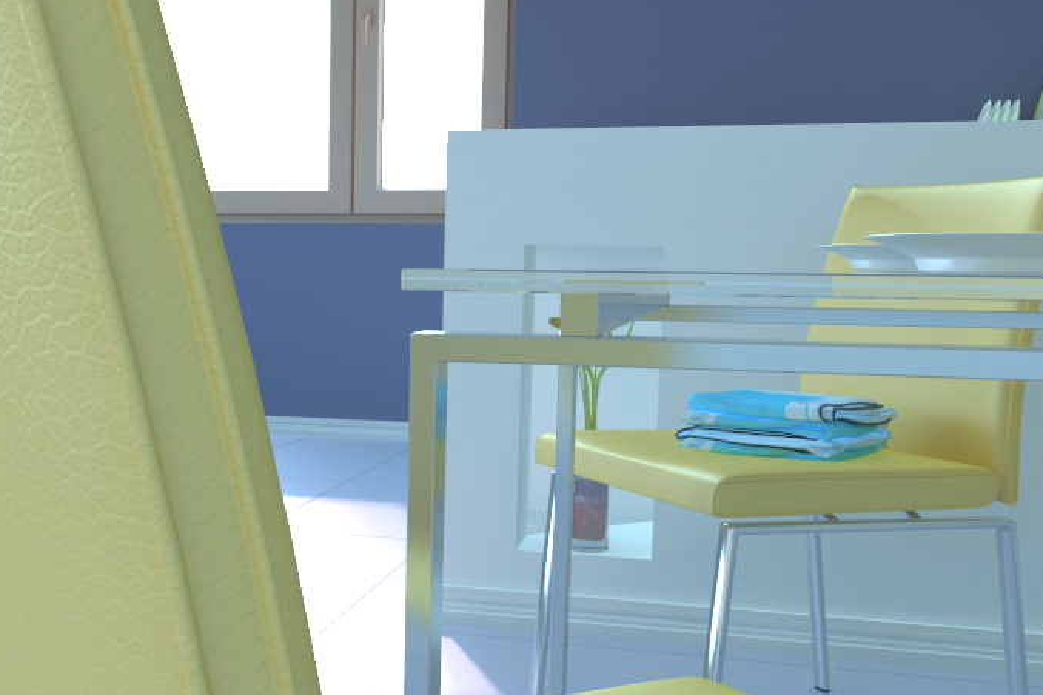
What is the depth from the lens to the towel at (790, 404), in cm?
161.8
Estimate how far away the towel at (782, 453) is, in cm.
162.7
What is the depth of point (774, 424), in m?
1.607
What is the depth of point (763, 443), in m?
1.607
